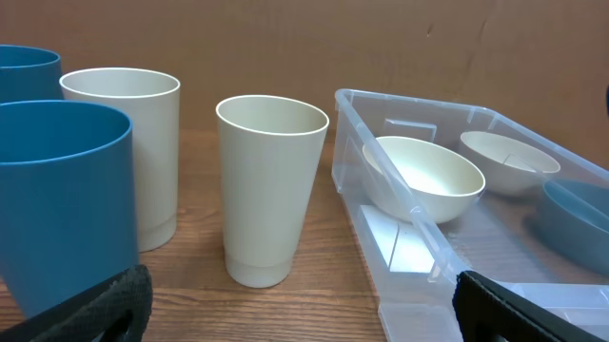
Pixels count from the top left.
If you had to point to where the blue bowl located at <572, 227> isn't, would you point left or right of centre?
Left.
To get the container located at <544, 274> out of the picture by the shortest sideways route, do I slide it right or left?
Right.
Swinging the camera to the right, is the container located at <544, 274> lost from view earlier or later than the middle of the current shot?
Later.
